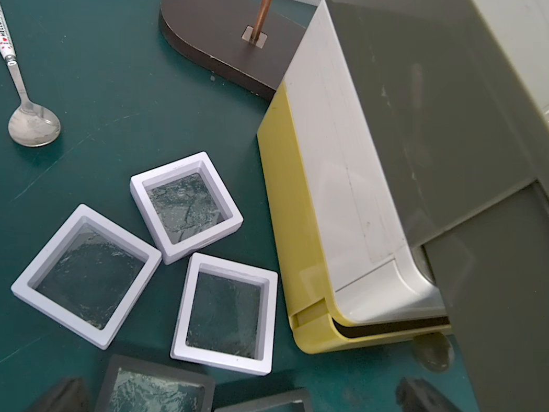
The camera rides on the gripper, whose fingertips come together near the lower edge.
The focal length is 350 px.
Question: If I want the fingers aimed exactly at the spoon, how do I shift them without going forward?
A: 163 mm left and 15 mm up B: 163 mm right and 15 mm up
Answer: A

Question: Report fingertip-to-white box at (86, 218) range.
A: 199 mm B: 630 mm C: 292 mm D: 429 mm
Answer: A

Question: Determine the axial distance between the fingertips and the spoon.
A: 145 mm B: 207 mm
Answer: B

